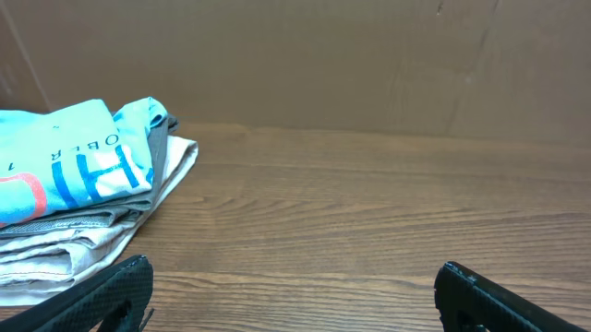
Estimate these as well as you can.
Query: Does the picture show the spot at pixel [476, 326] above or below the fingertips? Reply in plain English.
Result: The spot at pixel [476, 326] appears below the fingertips in the picture.
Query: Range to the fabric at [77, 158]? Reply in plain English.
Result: The fabric at [77, 158] sits about 29.3 cm away.
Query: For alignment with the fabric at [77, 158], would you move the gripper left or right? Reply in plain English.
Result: Easy: left.
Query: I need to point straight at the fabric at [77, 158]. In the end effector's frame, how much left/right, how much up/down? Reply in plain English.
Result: The gripper should go 21.7 cm to the left and 4.9 cm down.
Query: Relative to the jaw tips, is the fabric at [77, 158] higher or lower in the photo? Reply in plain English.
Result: In the photo, the fabric at [77, 158] appears higher than the jaw tips.
